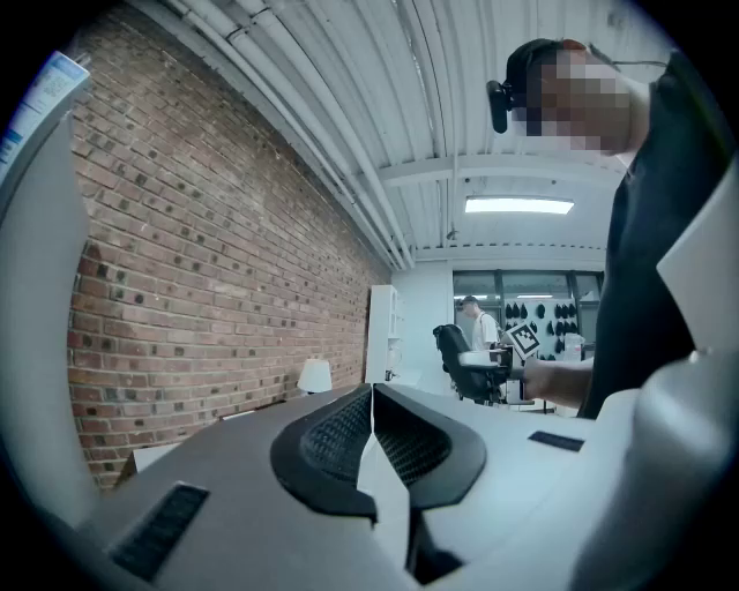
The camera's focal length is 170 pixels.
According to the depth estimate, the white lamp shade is 985 mm from the camera.
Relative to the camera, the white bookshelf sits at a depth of 2114 mm.
